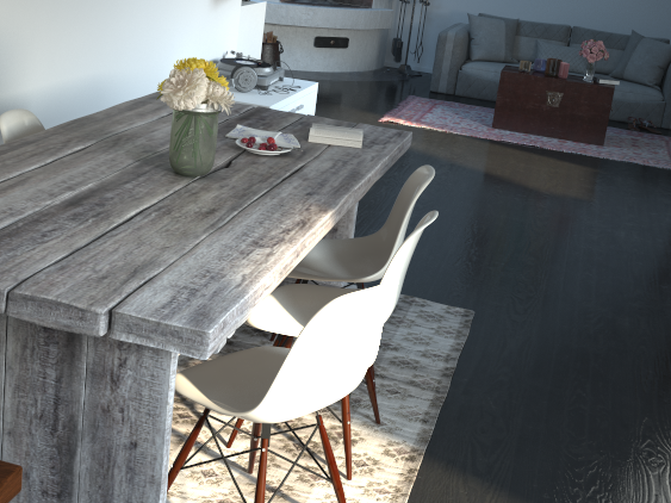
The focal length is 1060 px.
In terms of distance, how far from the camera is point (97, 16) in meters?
4.97

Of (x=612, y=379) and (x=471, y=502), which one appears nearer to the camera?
(x=471, y=502)

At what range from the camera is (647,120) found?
31.8 ft

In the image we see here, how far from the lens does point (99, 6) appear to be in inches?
196

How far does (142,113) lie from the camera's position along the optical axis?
408 cm

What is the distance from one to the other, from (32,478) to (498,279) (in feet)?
9.90

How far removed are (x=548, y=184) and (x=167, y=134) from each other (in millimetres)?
3983

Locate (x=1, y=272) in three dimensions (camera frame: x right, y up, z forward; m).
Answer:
(-0.74, -0.05, 2.33)

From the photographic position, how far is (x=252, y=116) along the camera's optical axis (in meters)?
4.28

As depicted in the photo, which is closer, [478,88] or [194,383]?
[194,383]

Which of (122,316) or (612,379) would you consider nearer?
(122,316)

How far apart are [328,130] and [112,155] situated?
3.04 ft

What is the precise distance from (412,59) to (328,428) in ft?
28.0

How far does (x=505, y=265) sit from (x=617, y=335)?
87cm

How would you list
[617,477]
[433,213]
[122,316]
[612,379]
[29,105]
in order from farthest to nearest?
[29,105] > [612,379] > [617,477] > [433,213] > [122,316]

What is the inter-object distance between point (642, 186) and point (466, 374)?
3918 millimetres

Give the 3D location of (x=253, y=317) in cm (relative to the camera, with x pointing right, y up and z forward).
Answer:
(-25, -20, 321)

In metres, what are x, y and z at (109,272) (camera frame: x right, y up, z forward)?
(-0.52, -0.05, 2.42)

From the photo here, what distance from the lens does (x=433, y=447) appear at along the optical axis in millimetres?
3482

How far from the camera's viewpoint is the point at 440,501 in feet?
10.4

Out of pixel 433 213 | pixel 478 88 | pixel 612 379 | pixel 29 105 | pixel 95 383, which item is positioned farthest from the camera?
pixel 478 88

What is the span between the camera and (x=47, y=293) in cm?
224

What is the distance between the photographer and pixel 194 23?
20.4ft
